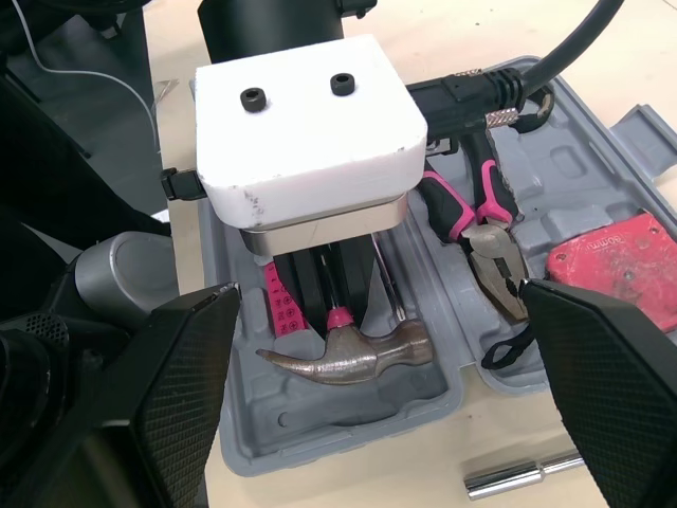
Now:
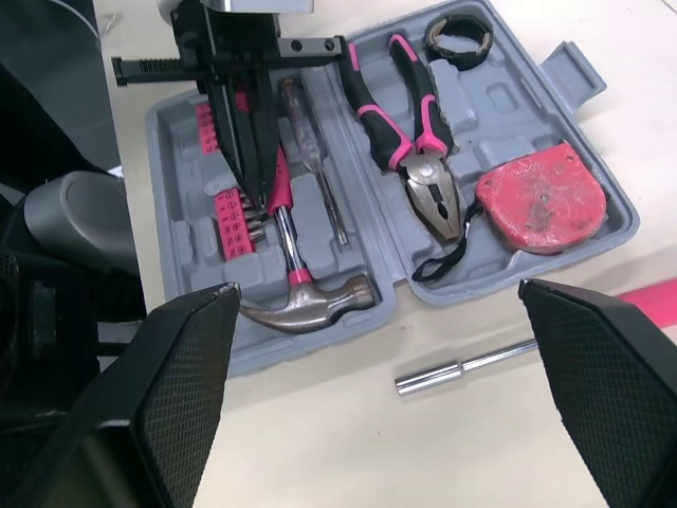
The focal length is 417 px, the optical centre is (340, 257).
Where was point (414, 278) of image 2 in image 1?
[483, 365]
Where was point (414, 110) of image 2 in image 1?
[472, 175]
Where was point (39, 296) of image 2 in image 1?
[87, 366]
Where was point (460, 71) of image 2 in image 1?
[521, 134]
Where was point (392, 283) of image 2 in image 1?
[459, 368]
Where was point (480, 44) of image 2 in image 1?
[541, 106]
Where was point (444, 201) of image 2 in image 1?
[513, 277]
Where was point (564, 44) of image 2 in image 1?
[638, 108]
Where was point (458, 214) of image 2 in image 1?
hidden
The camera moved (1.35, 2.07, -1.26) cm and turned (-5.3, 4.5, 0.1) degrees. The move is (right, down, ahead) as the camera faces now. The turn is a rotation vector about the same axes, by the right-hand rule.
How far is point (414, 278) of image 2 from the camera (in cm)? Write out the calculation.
Match in image 1: (483, 365)
Lens distortion: small
Without the rotation = (483, 365) rotated by (5.3, -4.5, -0.1) degrees = (445, 322)
Shift in y = 322 - 278 = 44 px
Pixels from centre = 322 - 257 = 65 px
Depth = (focal length * move down - pixels from centre * move ahead) / shift = (417 * 2.07 - 65 * (-1.26)) / 44 = (863.19 - (-81.9)) / 44 = 945.09 / 44 = 21.5 cm
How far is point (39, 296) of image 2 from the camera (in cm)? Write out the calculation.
Match in image 1: (87, 366)
Lens distortion: small
Without the rotation = (87, 366) rotated by (5.3, -4.5, -0.1) degrees = (46, 331)
Shift in y = 331 - 296 = 35 px
Pixels from centre = 331 - 257 = 74 px
Depth = (focal length * move down - pixels from centre * move ahead) / shift = (417 * 2.07 - 74 * (-1.26)) / 35 = (863.19 - (-93.24)) / 35 = 956.43 / 35 = 27.3 cm
